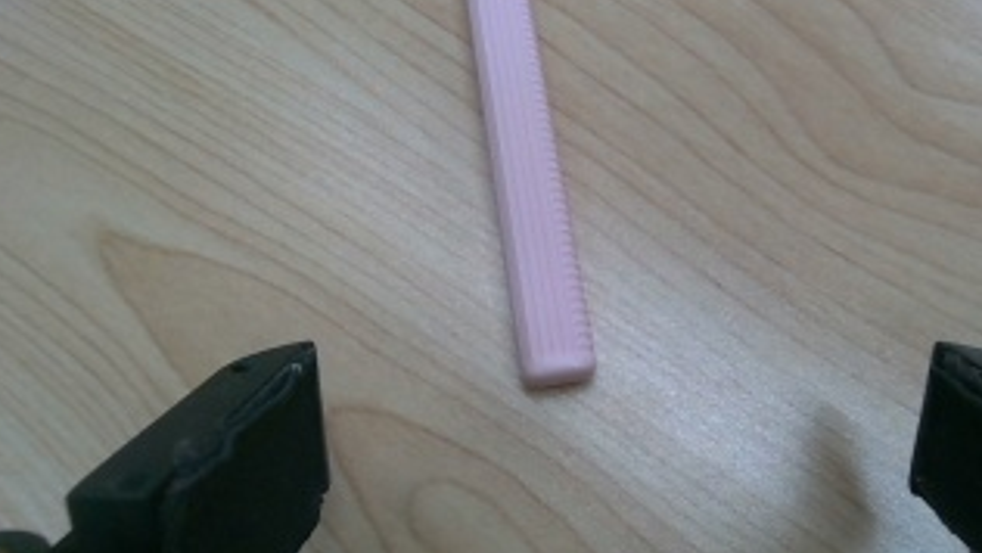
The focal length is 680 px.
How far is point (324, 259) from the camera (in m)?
0.124
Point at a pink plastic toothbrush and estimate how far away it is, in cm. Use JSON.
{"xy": [529, 178], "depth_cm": 12.6}
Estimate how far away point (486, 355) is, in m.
0.118
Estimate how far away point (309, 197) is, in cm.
12.8
